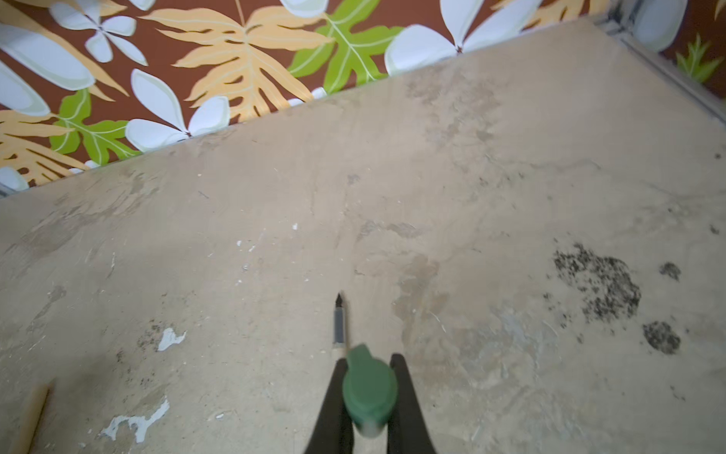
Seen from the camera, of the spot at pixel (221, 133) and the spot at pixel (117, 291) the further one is the spot at pixel (221, 133).
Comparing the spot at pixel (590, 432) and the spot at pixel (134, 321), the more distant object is the spot at pixel (134, 321).
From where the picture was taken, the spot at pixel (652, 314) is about 177 mm away.
